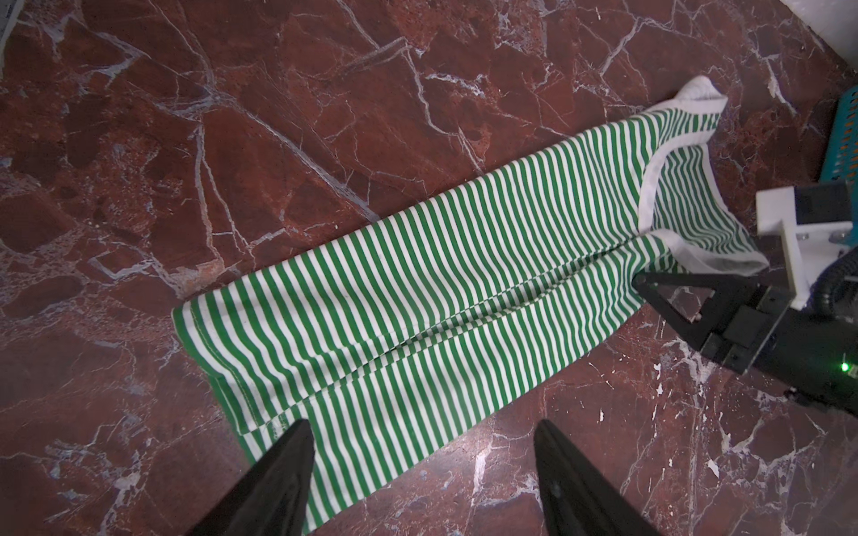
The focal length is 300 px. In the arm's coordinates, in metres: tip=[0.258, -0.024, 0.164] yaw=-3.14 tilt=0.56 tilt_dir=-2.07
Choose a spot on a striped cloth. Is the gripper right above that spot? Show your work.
Striped cloth: pixel (385, 337)
Spot straight below the gripper: (370, 341)
Error right in the picture ≈ 0.012 m
Error up in the picture ≈ 0.001 m
Picture right, in the arm's axes = (cos(yaw), sin(yaw)) = (cos(-3.14), sin(-3.14)) = (-1.000, -0.002)
Picture up, in the arm's axes = (-sin(yaw), cos(yaw)) = (0.002, -1.000)
Move = error right × picture right + error up × picture up = 0.012 × (-1.000, -0.002) + 0.001 × (0.002, -1.000) = (-0.012, -0.001) m
Goal = tip + move = (0.258, -0.024) + (-0.012, -0.001) = (0.246, -0.025) m
Length of the move = √((-0.012)² + (-0.001)²) = 0.012 m
Lined up (within 0.02 m)? 0.012 < 0.02, so yes
